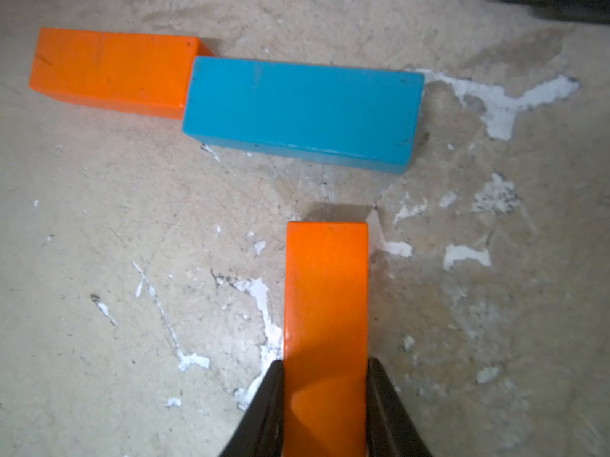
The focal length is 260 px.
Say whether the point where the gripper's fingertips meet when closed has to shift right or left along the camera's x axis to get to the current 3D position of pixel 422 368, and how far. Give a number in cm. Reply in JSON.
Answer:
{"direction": "right", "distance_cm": 3.6}

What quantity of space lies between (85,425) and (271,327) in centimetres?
10.9

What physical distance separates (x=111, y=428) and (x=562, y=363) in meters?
0.190

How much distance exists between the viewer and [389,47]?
0.101m

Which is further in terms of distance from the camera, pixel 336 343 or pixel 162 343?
pixel 162 343

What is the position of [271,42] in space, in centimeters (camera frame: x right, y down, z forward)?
(-1.4, -7.7, 11.5)

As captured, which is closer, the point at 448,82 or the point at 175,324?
the point at 448,82

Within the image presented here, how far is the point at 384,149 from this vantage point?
8.5 centimetres

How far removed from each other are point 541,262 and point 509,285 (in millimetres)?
12

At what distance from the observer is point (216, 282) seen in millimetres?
117

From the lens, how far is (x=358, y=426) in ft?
0.273

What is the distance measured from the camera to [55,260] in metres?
0.143

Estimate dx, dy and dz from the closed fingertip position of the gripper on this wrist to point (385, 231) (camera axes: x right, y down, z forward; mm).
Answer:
(24, -49, 3)

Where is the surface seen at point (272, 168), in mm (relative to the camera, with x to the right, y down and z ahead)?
(-14, -24, 112)

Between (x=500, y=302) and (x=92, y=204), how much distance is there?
7.38 inches

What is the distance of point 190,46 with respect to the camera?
0.108m

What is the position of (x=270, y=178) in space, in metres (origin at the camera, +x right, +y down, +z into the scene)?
(-0.015, -0.020, 0.112)

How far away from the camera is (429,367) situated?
9.2 cm

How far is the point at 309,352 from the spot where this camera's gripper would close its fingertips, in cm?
1.6

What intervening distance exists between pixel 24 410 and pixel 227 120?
0.580 ft

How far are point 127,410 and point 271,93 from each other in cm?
14.8

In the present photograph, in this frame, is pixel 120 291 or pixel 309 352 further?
pixel 120 291

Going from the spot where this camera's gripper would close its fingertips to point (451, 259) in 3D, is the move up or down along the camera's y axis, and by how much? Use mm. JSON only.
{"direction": "up", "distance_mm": 40}

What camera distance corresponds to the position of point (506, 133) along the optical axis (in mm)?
88

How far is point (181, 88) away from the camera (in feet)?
0.357
